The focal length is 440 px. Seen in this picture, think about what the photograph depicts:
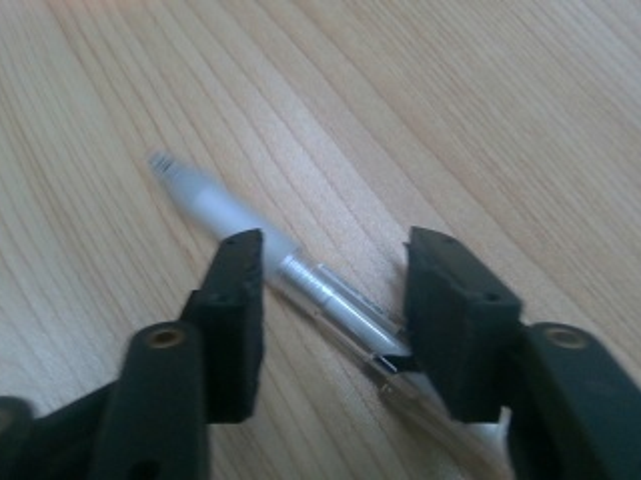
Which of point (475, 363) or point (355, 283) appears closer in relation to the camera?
point (475, 363)

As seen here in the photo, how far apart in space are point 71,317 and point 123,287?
0.016 m

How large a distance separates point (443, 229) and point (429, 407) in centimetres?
4.7

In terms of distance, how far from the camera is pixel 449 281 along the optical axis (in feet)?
0.250

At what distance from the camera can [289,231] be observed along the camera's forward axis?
12.2 cm

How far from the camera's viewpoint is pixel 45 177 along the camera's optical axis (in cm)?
13.0

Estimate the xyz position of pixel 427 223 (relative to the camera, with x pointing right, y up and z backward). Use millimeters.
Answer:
(29, 5, -122)

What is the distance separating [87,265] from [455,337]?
0.100 m

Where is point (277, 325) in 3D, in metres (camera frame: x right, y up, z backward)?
(-0.011, -0.022, -0.113)

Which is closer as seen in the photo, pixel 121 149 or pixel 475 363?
pixel 475 363

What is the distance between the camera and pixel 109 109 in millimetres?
139

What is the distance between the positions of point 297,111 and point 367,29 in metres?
0.040

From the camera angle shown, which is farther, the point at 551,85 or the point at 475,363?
the point at 551,85

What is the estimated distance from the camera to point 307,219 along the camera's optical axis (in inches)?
4.86

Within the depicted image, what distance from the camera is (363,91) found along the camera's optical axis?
0.454 ft

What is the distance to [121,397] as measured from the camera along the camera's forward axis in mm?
56

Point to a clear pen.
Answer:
[293, 279]

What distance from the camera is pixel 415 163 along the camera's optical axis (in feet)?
0.423
